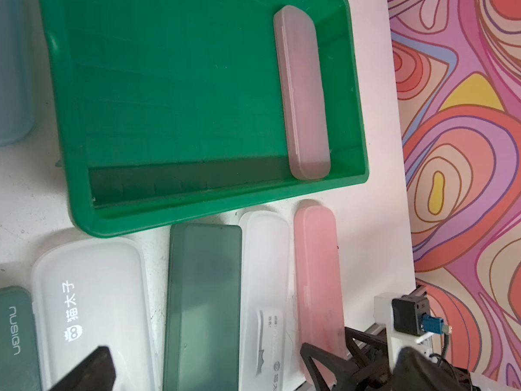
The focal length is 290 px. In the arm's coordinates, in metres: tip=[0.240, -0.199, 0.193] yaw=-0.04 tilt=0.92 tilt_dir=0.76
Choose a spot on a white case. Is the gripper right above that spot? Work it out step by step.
White case: at (88, 276)
Where the gripper would land: (103, 297)
Offset right in the picture ≈ -0.012 m
Offset up in the picture ≈ 0.016 m
Picture right, in the arm's axes = (cos(yaw), sin(yaw)) = (cos(-0.04), sin(-0.04)) = (0.999, -0.040)
Picture up, in the arm's axes = (-sin(yaw), cos(yaw)) = (0.040, 0.999)
Move = offset right × picture right + offset up × picture up = -0.012 × (0.999, -0.040) + 0.016 × (0.040, 0.999) = (-0.011, 0.016) m
New position = tip + move = (0.240, -0.199) + (-0.011, 0.016) = (0.229, -0.183) m
Distance to move = √((-0.011)² + 0.016²) = 0.019 m
Lined up (within 0.02 m)? 0.019 < 0.02, so yes
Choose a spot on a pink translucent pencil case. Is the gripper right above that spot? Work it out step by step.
Pink translucent pencil case: at (298, 56)
Where the gripper would land: (103, 297)
Offset right in the picture ≈ 0.218 m
Offset up in the picture ≈ 0.267 m
Picture right, in the arm's axes = (cos(yaw), sin(yaw)) = (cos(-0.04), sin(-0.04)) = (0.999, -0.040)
Picture up, in the arm's axes = (-sin(yaw), cos(yaw)) = (0.040, 0.999)
Move = offset right × picture right + offset up × picture up = 0.218 × (0.999, -0.040) + 0.267 × (0.040, 0.999) = (0.228, 0.258) m
New position = tip + move = (0.240, -0.199) + (0.228, 0.258) = (0.468, 0.059) m
Distance to move = √(0.228² + 0.258²) = 0.344 m
Lined up (within 0.02 m)? 0.344 ≥ 0.02, so no
